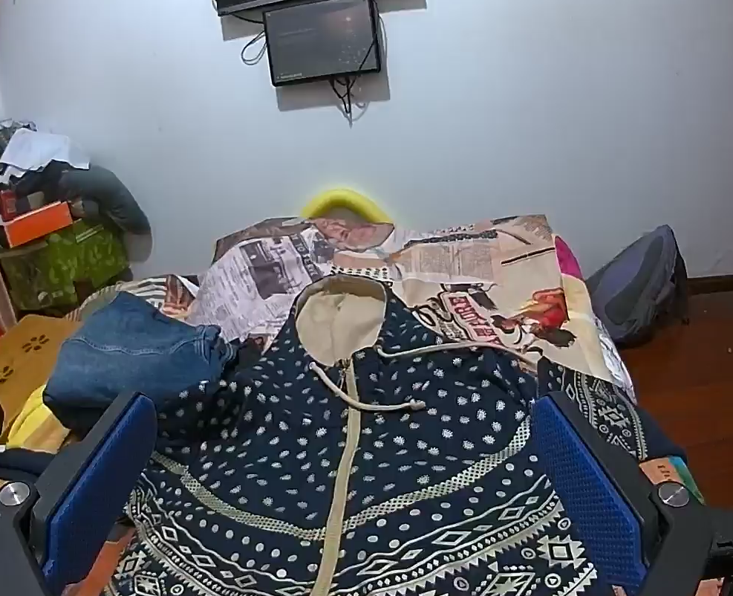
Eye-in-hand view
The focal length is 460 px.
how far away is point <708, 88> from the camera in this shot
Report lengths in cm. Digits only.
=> 129.0
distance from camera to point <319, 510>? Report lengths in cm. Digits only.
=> 37.1
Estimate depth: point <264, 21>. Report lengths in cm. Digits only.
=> 135.7
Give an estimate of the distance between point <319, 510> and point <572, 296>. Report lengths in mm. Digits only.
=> 665
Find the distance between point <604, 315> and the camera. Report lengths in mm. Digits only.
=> 1441
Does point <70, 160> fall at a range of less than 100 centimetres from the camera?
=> Nope.
